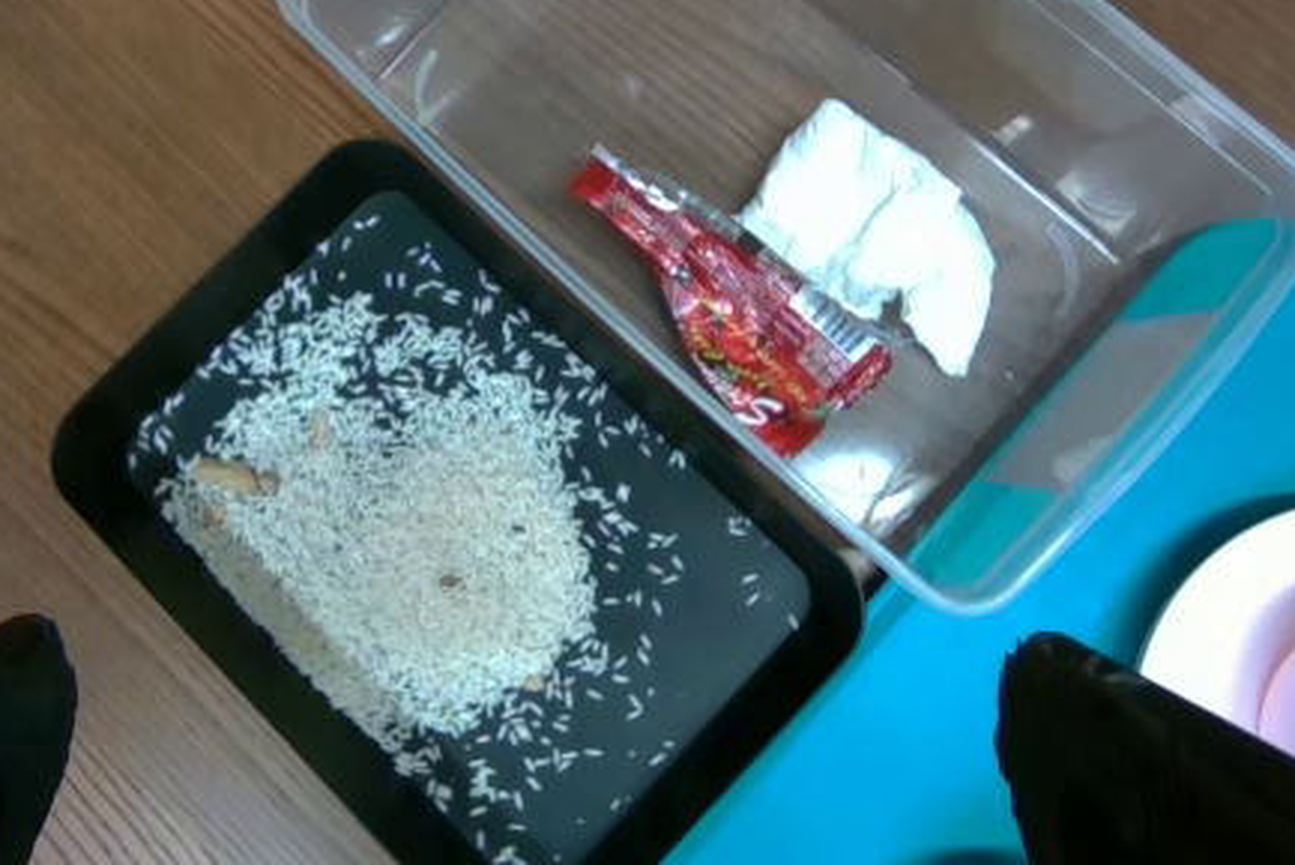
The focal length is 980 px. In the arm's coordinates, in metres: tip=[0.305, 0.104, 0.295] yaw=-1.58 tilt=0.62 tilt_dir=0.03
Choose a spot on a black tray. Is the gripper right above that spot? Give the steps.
Black tray: pixel (136, 435)
Spot straight below the gripper: (560, 539)
Error right in the picture ≈ -0.180 m
Error up in the picture ≈ 0.040 m
Picture right, in the arm's axes = (cos(yaw), sin(yaw)) = (cos(-1.58), sin(-1.58)) = (-0.009, -1.000)
Picture up, in the arm's axes = (-sin(yaw), cos(yaw)) = (1.000, -0.009)
Move = error right * picture right + error up * picture up = -0.180 * (-0.009, -1.000) + 0.040 * (1.000, -0.009) = (0.042, 0.180) m
Target = tip + move = (0.305, 0.104) + (0.042, 0.180) = (0.347, 0.284) m
Distance to move = sqrt(0.042^2 + 0.180^2) = 0.185 m
Lined up (within 0.02 m)? 0.185 >= 0.02, so no
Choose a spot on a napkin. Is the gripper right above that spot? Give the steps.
Napkin: pixel (871, 234)
Spot straight below the gripper: (560, 539)
Error right in the picture ≈ 0.118 m
Error up in the picture ≈ 0.116 m
Picture right, in the arm's axes = (cos(yaw), sin(yaw)) = (cos(-1.58), sin(-1.58)) = (-0.009, -1.000)
Picture up, in the arm's axes = (-sin(yaw), cos(yaw)) = (1.000, -0.009)
Move = error right * picture right + error up * picture up = 0.118 * (-0.009, -1.000) + 0.116 * (1.000, -0.009) = (0.115, -0.119) m
Target = tip + move = (0.305, 0.104) + (0.115, -0.119) = (0.420, -0.015) m
Distance to move = sqrt(0.115^2 + (-0.119)^2) = 0.165 m
Lined up (within 0.02 m)? 0.165 >= 0.02, so no
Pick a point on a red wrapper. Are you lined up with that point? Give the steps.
Red wrapper: pixel (734, 306)
Spot straight below the gripper: (560, 539)
Error right in the picture ≈ 0.065 m
Error up in the picture ≈ 0.089 m
Picture right, in the arm's axes = (cos(yaw), sin(yaw)) = (cos(-1.58), sin(-1.58)) = (-0.009, -1.000)
Picture up, in the arm's axes = (-sin(yaw), cos(yaw)) = (1.000, -0.009)
Move = error right * picture right + error up * picture up = 0.065 * (-0.009, -1.000) + 0.089 * (1.000, -0.009) = (0.088, -0.066) m
Target = tip + move = (0.305, 0.104) + (0.088, -0.066) = (0.393, 0.038) m
Distance to move = sqrt(0.088^2 + (-0.066)^2) = 0.110 m
Lined up (within 0.02 m)? 0.110 >= 0.02, so no
